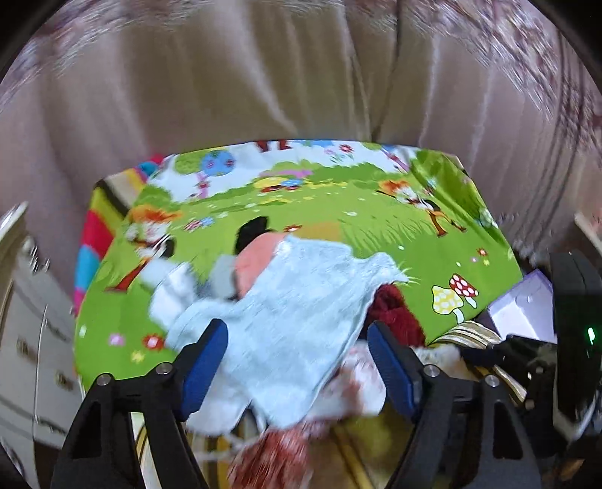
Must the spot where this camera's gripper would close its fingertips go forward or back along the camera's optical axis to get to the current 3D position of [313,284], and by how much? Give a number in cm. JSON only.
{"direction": "forward", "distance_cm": 7.1}

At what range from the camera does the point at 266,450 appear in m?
0.105

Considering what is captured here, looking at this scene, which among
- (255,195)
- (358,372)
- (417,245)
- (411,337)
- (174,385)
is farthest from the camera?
(255,195)

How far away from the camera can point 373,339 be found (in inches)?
4.17

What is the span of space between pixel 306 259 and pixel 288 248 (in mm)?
27

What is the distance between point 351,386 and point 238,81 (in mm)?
625

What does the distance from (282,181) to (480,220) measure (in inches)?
20.43

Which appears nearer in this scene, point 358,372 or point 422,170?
point 358,372

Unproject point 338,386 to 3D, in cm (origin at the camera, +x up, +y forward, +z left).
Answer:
(-8.2, 13.2, -2.7)

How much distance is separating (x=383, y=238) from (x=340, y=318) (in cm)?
27.6

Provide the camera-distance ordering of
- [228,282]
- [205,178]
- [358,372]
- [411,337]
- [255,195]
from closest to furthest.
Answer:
[358,372] → [411,337] → [228,282] → [255,195] → [205,178]

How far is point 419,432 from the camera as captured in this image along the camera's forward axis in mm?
44

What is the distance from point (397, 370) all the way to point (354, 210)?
419 mm

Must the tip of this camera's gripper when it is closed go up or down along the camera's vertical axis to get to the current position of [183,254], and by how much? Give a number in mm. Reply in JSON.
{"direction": "up", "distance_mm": 45}

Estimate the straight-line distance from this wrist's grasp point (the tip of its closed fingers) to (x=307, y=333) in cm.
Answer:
2.6

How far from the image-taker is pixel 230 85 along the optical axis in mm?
434

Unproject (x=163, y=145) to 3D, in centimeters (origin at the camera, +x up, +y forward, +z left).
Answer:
(32.3, 51.6, 37.3)

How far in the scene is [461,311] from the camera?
27.6cm

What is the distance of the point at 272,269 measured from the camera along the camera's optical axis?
232 millimetres

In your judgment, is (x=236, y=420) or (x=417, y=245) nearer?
(x=236, y=420)

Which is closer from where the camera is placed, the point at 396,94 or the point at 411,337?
the point at 411,337

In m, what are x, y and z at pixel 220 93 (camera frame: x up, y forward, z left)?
(0.414, 0.445, 0.189)

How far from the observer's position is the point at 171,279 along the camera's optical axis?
0.194 m

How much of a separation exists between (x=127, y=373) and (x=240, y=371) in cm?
17.3

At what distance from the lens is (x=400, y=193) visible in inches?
21.07

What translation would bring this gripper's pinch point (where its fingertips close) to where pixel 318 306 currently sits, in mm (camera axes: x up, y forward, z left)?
(0, 40, -17)

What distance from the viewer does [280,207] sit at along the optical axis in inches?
18.39
